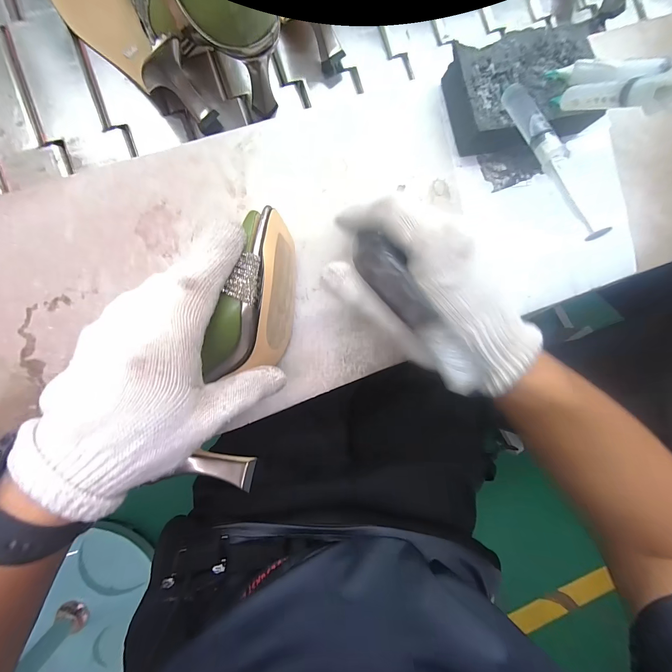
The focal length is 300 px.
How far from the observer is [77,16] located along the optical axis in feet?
1.002

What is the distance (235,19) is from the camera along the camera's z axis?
0.718 feet

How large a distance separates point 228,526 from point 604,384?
70.6cm

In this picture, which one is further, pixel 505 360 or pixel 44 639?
pixel 44 639

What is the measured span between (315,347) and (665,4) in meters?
0.616

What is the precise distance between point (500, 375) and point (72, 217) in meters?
0.357

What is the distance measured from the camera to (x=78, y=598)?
87.6 centimetres

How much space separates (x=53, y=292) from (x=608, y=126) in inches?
21.57

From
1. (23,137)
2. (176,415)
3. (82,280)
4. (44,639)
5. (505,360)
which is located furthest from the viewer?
(44,639)

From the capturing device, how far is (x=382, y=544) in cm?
32.5

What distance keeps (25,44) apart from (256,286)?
1.277ft

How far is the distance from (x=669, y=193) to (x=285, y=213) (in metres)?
0.416

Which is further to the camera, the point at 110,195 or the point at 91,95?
the point at 91,95

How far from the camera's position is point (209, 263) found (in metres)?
0.174

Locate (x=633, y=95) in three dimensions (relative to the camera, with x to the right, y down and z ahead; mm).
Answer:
(198, -161, 199)

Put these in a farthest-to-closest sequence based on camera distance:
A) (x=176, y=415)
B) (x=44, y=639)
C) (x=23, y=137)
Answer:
(x=44, y=639)
(x=23, y=137)
(x=176, y=415)

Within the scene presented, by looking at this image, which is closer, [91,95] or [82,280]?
[82,280]

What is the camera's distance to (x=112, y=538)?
2.997 feet

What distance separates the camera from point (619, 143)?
0.312m

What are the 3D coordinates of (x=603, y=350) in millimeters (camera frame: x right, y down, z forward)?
(517, 28, 576)

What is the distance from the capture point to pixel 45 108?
0.988 ft

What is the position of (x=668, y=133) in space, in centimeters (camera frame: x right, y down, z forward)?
(35.3, -21.5, 31.6)

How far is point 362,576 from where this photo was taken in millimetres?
286
